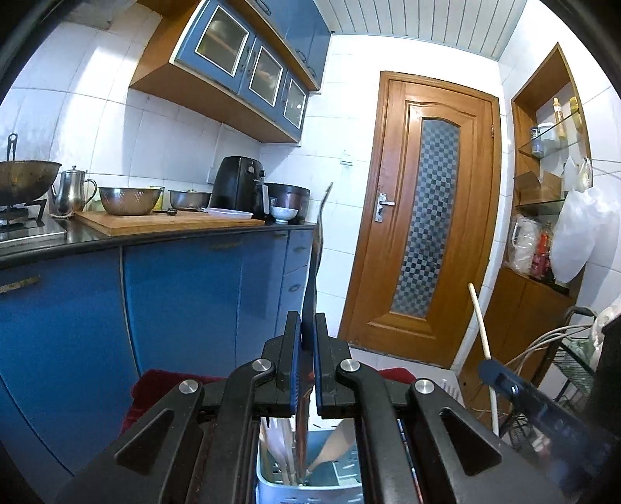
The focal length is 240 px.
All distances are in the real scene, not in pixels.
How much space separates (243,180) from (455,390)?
170.1 centimetres

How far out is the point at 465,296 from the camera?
50.23 inches

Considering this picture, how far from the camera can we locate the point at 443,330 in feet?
4.44

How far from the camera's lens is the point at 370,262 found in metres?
1.46

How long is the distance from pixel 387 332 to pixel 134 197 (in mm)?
1534

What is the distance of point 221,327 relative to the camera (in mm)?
789

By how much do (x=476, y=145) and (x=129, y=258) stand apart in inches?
69.35

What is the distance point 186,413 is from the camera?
0.174 feet

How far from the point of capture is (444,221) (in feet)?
4.21

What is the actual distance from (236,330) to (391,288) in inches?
38.65

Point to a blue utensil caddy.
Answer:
[306,487]

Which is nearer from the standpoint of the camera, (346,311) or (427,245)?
(427,245)

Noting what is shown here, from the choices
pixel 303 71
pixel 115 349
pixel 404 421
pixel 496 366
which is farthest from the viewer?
pixel 303 71

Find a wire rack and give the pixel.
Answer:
[571, 356]

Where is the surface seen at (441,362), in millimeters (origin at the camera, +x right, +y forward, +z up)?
(918, 1373, -729)

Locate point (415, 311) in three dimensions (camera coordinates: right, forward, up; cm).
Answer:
(68.2, 141.8, -34.1)

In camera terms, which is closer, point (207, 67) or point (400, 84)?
point (207, 67)

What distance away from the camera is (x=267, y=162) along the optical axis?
1.60 meters

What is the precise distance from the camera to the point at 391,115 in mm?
1276
